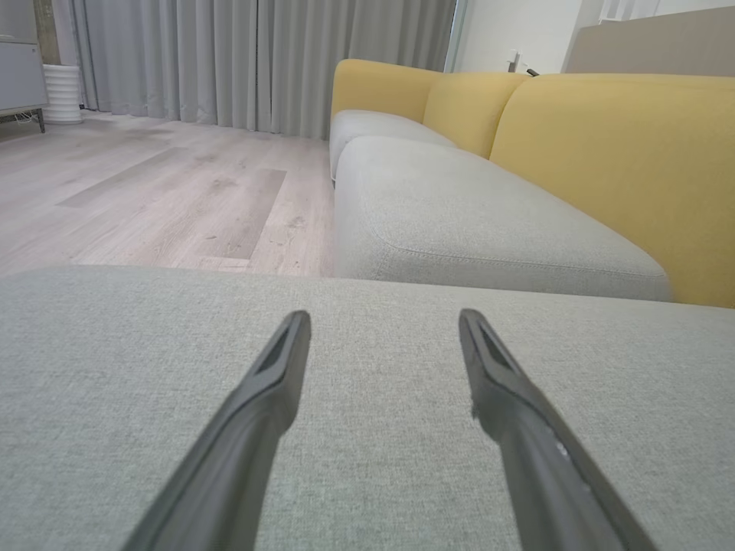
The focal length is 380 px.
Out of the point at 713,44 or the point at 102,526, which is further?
the point at 713,44

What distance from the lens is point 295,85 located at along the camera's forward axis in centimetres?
324.8

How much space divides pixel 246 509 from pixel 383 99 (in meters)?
2.872

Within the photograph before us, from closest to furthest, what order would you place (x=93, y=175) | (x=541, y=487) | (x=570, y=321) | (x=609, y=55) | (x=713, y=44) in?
1. (x=541, y=487)
2. (x=570, y=321)
3. (x=713, y=44)
4. (x=609, y=55)
5. (x=93, y=175)

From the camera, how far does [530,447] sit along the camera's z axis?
0.065 metres

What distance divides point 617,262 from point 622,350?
0.390 metres

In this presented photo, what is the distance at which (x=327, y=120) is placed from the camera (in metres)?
3.396

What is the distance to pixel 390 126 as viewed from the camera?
1.844 metres

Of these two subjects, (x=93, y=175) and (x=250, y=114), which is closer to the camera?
(x=93, y=175)

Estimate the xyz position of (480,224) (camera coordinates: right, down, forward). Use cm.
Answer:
(18.6, -8.4, 61.1)

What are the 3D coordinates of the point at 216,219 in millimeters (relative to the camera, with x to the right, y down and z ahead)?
(-557, -207, 1407)

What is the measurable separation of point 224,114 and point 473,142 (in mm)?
2485

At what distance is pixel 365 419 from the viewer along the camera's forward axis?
0.192 m

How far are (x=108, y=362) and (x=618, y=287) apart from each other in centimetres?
66.5

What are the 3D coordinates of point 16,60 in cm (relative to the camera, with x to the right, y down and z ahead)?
(-183.0, -112.3, 194.5)

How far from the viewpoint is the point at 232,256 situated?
3.823 feet

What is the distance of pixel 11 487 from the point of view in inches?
5.66

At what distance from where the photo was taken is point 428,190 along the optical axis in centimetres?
73.8

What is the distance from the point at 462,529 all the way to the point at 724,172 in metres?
0.790

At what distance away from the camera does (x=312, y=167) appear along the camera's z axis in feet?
7.865

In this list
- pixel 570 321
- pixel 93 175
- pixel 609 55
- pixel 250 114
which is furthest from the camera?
pixel 250 114

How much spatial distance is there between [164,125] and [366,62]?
1.646 meters

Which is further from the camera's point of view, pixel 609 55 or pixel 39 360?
pixel 609 55
